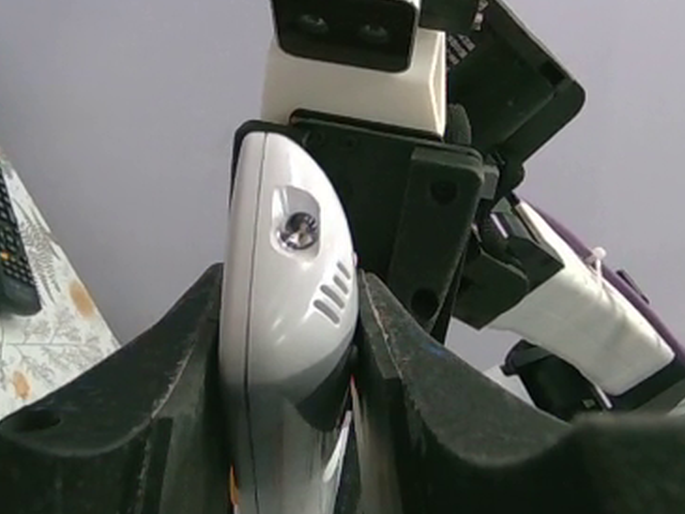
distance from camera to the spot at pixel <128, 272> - 79 centimeters
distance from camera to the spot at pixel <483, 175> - 21 centimeters
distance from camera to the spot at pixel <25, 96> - 74 centimeters
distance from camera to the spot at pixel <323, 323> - 11 centimeters
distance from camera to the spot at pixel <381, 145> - 22 centimeters
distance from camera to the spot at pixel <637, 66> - 76 centimeters
